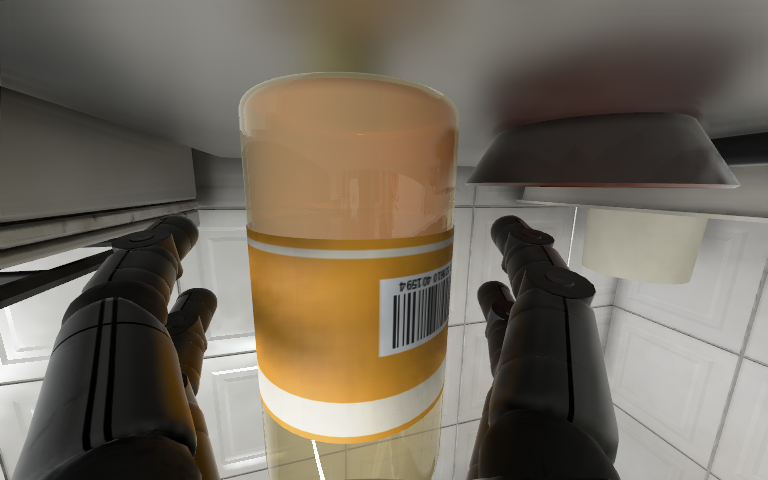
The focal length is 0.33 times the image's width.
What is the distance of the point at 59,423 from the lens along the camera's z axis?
38 mm

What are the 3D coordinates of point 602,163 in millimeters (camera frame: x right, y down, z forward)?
(103, -36, 130)

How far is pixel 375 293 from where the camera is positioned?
10.0 cm

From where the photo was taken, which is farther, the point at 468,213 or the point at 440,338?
the point at 468,213

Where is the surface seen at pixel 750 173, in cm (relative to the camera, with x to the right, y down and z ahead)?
(32.1, -5.8, 24.2)

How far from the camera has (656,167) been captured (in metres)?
0.124

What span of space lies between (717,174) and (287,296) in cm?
19.5

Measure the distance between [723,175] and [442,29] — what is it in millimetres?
156

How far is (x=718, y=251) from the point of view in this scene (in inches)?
19.35

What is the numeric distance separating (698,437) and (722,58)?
0.796 meters

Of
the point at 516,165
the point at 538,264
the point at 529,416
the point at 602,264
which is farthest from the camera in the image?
the point at 602,264

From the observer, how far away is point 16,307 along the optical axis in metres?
0.367

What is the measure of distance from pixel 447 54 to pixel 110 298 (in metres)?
0.105

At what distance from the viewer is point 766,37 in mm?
68

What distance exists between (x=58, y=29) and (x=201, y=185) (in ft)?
1.235

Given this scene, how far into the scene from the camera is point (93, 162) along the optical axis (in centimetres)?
18.9

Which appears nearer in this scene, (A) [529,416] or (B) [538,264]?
(A) [529,416]

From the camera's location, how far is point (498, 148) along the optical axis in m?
0.176

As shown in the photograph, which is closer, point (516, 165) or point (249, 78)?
point (249, 78)

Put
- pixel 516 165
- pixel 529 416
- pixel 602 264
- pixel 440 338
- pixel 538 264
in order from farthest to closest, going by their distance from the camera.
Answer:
pixel 602 264, pixel 516 165, pixel 440 338, pixel 538 264, pixel 529 416

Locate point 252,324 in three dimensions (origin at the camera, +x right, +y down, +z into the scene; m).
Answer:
(-0.215, 0.138, 0.453)

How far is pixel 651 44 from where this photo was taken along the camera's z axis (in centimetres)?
7.2

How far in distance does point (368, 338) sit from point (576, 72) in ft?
0.374
